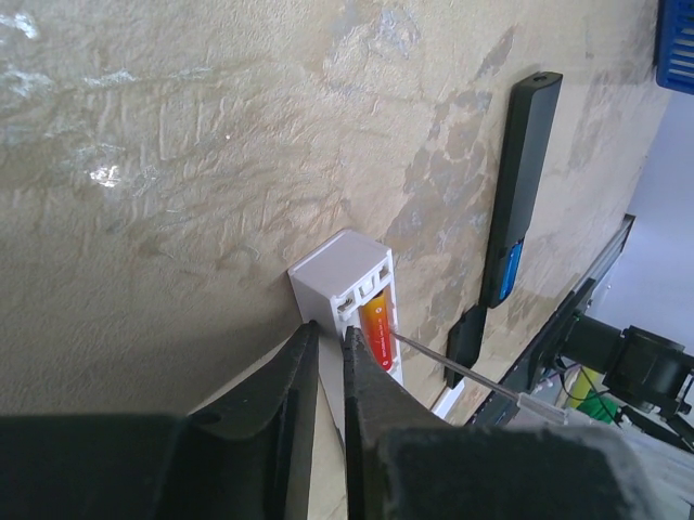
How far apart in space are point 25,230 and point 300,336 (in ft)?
0.243

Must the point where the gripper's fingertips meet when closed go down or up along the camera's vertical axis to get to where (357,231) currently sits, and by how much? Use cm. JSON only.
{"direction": "up", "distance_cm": 3.6}

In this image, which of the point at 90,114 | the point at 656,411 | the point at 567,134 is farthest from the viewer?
the point at 656,411

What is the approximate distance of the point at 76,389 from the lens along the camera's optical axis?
100mm

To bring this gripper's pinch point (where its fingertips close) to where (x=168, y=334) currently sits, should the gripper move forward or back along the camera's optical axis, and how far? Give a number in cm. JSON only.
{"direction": "back", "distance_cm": 3.5}

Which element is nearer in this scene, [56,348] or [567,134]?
[56,348]

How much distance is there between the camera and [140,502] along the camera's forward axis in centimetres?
3.8

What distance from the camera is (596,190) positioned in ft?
1.468

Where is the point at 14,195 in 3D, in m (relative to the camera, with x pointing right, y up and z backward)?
(-0.062, 0.013, -0.077)

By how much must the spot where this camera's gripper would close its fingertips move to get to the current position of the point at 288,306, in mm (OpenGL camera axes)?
(-14, 10, 2)

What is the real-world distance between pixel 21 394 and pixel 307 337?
0.072 meters

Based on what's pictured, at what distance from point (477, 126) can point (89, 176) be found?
0.545 feet

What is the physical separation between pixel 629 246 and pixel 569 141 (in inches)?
21.56

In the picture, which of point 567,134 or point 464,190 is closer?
point 464,190

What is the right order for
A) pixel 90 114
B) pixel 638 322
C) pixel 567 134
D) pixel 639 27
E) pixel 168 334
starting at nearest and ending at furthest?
1. pixel 90 114
2. pixel 168 334
3. pixel 567 134
4. pixel 639 27
5. pixel 638 322

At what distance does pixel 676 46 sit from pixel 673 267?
46.0 centimetres

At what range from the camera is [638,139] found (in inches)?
20.11

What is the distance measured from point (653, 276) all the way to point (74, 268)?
880 mm

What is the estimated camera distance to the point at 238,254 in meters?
0.121

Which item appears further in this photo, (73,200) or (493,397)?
(493,397)

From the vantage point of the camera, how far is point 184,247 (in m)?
0.107

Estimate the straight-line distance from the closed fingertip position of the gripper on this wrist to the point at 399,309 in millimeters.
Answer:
68

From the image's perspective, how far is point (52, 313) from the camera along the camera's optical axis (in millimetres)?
89

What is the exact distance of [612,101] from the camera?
360mm

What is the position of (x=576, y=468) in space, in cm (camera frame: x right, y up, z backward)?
(1.6, -1.5, -3.1)

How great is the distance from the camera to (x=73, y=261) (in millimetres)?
88

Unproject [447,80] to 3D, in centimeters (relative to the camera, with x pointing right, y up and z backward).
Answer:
(3.7, 7.2, -16.6)
